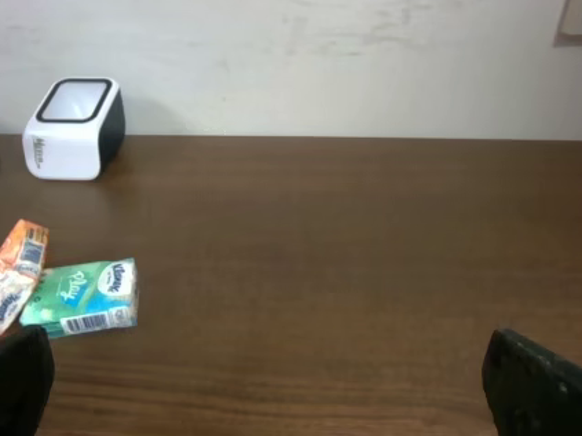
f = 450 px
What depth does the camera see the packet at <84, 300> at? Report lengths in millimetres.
313 millimetres
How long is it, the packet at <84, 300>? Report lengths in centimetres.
7.5 centimetres
